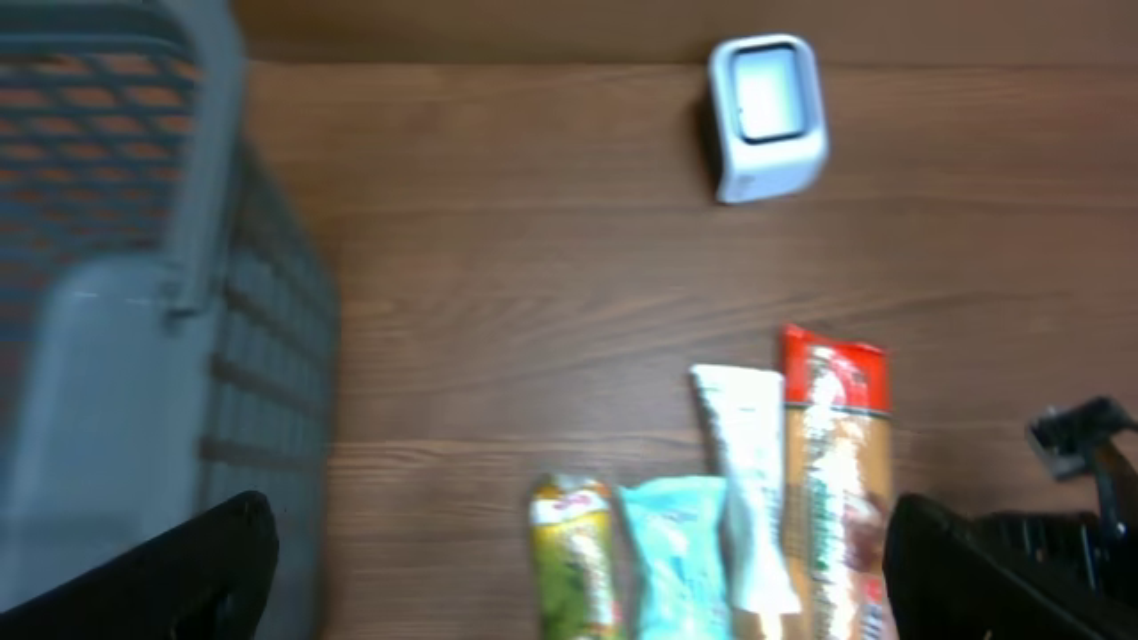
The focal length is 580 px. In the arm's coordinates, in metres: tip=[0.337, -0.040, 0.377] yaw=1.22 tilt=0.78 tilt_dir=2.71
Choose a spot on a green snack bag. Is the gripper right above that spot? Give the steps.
Green snack bag: at (571, 516)
Spot straight below the gripper: (535, 513)
Error right in the image ≈ 0.026 m
Error up in the image ≈ -0.002 m
Image right, in the arm's axes = (cos(yaw), sin(yaw)) = (cos(1.22), sin(1.22)) = (0.344, 0.939)
Image up, in the arm's axes = (-sin(yaw), cos(yaw)) = (-0.939, 0.344)
Move = error right × image right + error up × image up = 0.026 × (0.344, 0.939) + (-0.002) × (-0.939, 0.344) = (0.011, 0.024) m
Goal = tip + move = (0.337, -0.040) + (0.011, 0.024) = (0.348, -0.016) m
Distance to move = √(0.011² + 0.024²) = 0.026 m
Lined up (within 0.02 m)? 0.026 ≥ 0.02, so no
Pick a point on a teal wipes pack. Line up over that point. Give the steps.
Teal wipes pack: at (673, 507)
Spot straight below the gripper: (535, 513)
Error right in the image ≈ 0.106 m
Error up in the image ≈ 0.005 m
Image right, in the arm's axes = (cos(yaw), sin(yaw)) = (cos(1.22), sin(1.22)) = (0.344, 0.939)
Image up, in the arm's axes = (-sin(yaw), cos(yaw)) = (-0.939, 0.344)
Move = error right × image right + error up × image up = 0.106 × (0.344, 0.939) + 0.005 × (-0.939, 0.344) = (0.032, 0.101) m
Goal = tip + move = (0.337, -0.040) + (0.032, 0.101) = (0.369, 0.061) m
Distance to move = √(0.032² + 0.101²) = 0.106 m
Lined up before moving (within 0.02 m)? 0.106 ≥ 0.02, so no
